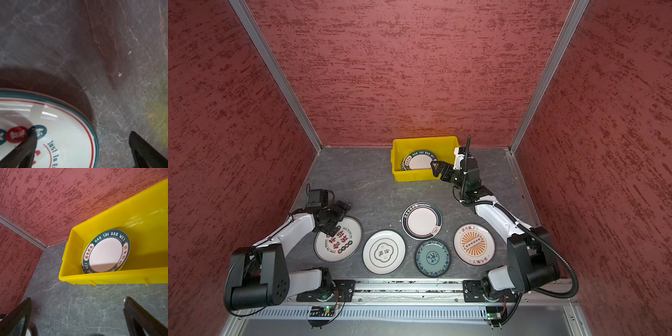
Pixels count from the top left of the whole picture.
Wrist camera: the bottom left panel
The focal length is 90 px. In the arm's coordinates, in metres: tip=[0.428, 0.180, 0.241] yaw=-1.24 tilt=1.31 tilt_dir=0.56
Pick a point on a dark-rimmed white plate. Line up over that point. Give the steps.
Dark-rimmed white plate: at (105, 253)
Where the gripper would land: (138, 328)
Gap right in the image ~ -0.016 m
Gap up in the image ~ 0.194 m
Image right, in the arm's axes = (cos(yaw), sin(yaw)) = (cos(-1.24), sin(-1.24)) = (0.325, -0.946)
Image up, in the arm's axes = (-sin(yaw), cos(yaw)) = (0.946, 0.325)
Move = gap right * image right + gap up * image up = -0.016 * (0.325, -0.946) + 0.194 * (0.946, 0.325) = (0.178, 0.078) m
Goal = tip + move = (0.428, 0.180) + (0.178, 0.078) = (0.606, 0.258) m
Distance to move = sqrt(0.178**2 + 0.078**2) = 0.194 m
Already lined up (within 0.02 m)? 0.194 >= 0.02, so no
